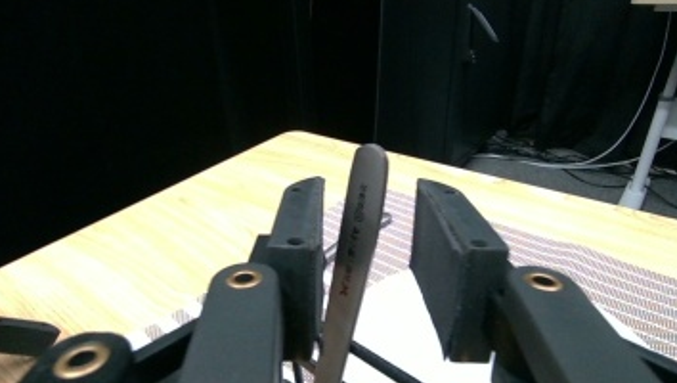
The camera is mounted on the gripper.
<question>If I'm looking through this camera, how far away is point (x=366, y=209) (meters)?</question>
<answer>around 0.079 meters</answer>
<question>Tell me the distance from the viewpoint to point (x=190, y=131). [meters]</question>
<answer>around 1.276 meters</answer>
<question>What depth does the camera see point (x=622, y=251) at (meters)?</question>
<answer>around 0.361 meters</answer>
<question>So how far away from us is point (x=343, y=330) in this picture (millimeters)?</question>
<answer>around 88 millimeters</answer>
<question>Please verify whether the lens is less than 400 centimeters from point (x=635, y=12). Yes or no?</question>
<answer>yes</answer>
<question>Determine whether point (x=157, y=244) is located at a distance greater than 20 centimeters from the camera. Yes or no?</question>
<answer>yes</answer>
